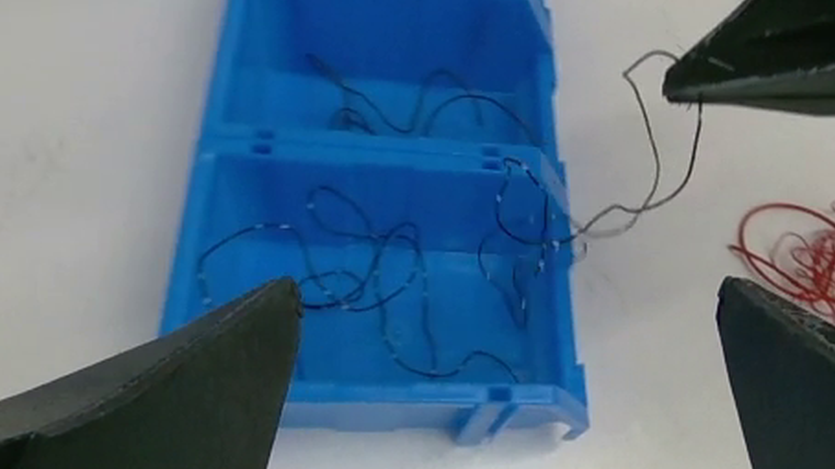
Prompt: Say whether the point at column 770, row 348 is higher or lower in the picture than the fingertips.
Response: In the picture, the point at column 770, row 348 appears lower than the fingertips.

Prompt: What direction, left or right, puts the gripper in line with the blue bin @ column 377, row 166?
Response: Left for the blue bin @ column 377, row 166.

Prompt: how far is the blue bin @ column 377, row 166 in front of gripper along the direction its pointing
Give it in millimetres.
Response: Around 209 millimetres to go.

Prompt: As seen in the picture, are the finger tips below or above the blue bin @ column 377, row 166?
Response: In the picture, the finger tips are below the blue bin @ column 377, row 166.

